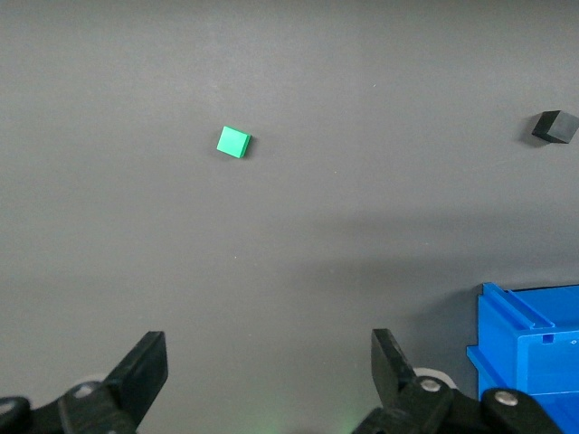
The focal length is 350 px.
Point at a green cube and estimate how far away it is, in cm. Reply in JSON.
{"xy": [235, 142], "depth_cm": 50.0}
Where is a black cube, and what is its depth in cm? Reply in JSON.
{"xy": [555, 127], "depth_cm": 46.9}
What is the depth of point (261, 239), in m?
0.564
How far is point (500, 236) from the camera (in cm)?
54.5
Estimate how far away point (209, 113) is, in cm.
52.1
